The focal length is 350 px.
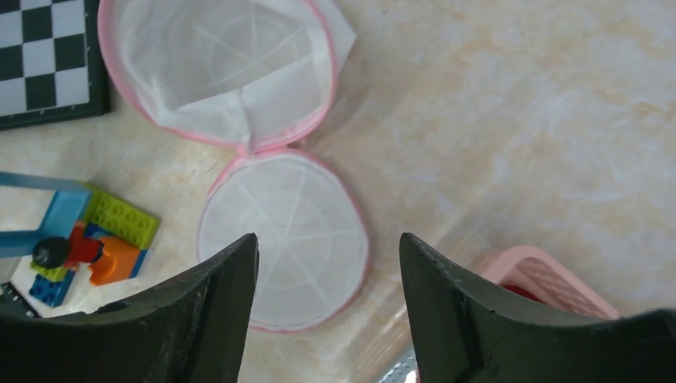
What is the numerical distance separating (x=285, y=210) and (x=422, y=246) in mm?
212

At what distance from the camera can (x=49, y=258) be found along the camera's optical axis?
0.28 m

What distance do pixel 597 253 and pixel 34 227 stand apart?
0.54 metres

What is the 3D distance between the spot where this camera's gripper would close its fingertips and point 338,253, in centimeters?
16.2

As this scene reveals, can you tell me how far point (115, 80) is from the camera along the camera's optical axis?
25.6cm

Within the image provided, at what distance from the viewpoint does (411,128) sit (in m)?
0.31

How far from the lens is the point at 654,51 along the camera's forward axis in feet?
0.94

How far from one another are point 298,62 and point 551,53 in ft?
0.72

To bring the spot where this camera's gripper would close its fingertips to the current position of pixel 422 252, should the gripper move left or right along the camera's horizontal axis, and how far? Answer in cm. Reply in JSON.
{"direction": "right", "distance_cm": 3.3}

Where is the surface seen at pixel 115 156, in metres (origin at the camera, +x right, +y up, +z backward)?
(-0.229, 0.038, -0.352)

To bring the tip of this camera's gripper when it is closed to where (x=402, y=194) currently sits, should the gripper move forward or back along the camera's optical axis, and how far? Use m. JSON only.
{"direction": "forward", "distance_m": 0.162}

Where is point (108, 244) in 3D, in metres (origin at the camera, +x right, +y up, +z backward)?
(-0.213, -0.047, -0.315)

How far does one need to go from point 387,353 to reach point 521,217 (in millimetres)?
168

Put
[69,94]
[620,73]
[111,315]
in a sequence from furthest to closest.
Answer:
1. [69,94]
2. [620,73]
3. [111,315]

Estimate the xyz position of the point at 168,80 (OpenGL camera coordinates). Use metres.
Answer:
(-0.140, 0.094, -0.282)

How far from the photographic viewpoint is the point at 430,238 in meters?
0.30

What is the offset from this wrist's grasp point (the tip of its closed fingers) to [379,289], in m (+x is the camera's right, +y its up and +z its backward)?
(0.041, -0.065, -0.160)

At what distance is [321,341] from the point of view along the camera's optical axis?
0.31 metres

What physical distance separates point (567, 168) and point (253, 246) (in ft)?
0.93

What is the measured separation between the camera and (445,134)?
1.011 ft

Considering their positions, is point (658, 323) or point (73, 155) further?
point (73, 155)

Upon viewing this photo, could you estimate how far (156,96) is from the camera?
0.26 m

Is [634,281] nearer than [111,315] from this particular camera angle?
No

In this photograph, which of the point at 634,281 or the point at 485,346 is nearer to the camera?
the point at 485,346

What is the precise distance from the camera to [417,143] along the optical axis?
311 millimetres

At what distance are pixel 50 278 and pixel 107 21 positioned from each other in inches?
9.94

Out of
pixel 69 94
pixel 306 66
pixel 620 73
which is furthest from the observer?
pixel 69 94
